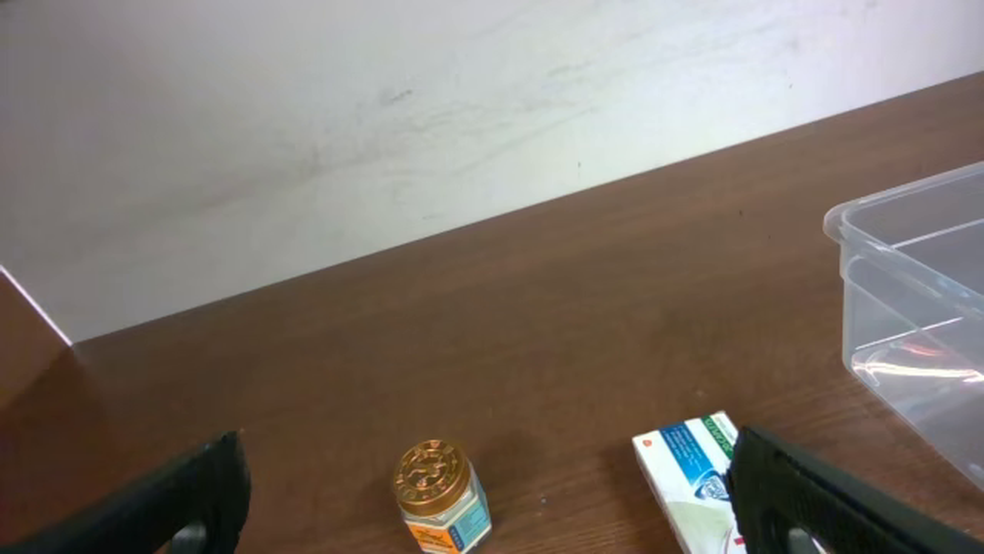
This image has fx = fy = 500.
Q: Which way should the camera pan to bring the tub at pixel column 907, row 262 to the middle of the frame: right or left?
A: right
Q: Suppose you stand behind the camera facing the same way. Which shoulder, left or right, is the tub at pixel column 907, row 262 farther from?
A: left
